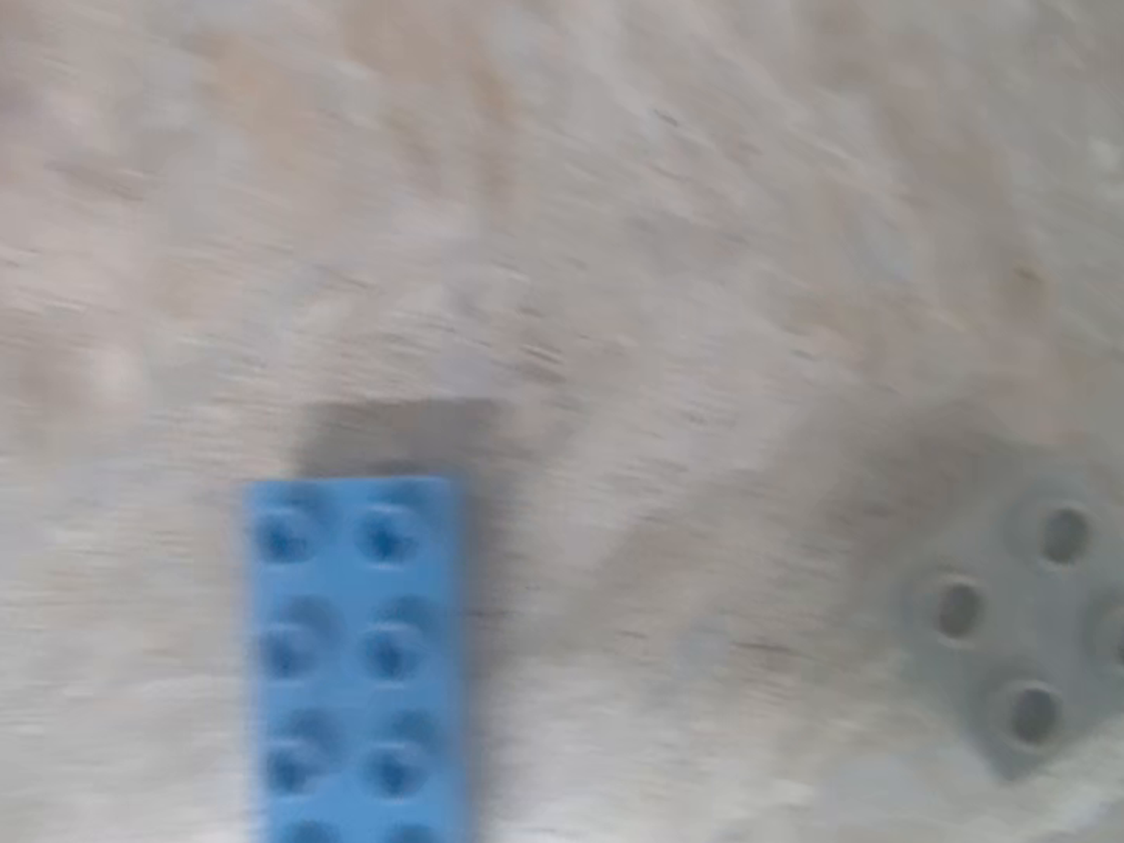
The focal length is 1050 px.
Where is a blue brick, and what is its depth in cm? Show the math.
Pixel: (359, 606)
Edge pixels: (254, 703), (464, 699)
Size in pixels = sqrt((464 - 254)^2 + (703 - 699)^2) = 210 px
Physical size: about 3.2 cm
Depth = focal length * physical size / size in pixels = 1050 * 3.2 / 210 = 16.0 cm
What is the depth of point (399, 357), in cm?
17.7
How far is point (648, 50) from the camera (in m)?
0.17
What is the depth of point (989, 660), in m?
0.16
